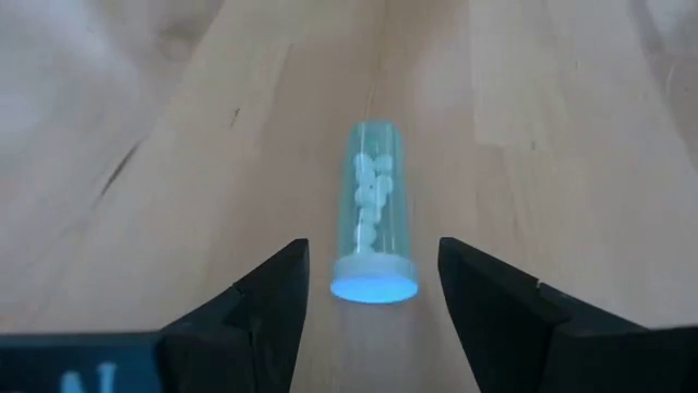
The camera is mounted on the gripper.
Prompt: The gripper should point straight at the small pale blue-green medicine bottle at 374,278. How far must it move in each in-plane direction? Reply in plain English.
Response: Aligning the claw with the small pale blue-green medicine bottle at 374,278 in the gripper's frame takes 3 mm to the left and 1 mm down.

